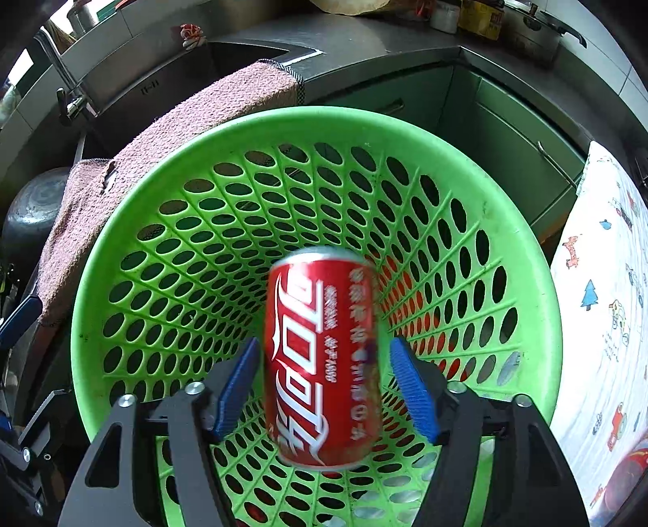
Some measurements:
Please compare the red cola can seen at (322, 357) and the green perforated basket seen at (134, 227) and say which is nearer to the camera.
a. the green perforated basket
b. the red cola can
b. the red cola can
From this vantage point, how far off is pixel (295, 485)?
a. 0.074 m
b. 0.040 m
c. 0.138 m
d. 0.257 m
c. 0.138 m
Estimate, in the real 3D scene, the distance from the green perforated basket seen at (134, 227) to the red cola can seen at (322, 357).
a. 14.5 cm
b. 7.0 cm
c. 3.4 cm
a. 14.5 cm
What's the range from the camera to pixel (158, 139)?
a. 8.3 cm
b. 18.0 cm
b. 18.0 cm
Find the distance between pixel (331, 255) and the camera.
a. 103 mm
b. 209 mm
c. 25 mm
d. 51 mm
a. 103 mm
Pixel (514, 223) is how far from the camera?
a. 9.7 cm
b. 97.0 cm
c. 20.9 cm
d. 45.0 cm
a. 9.7 cm
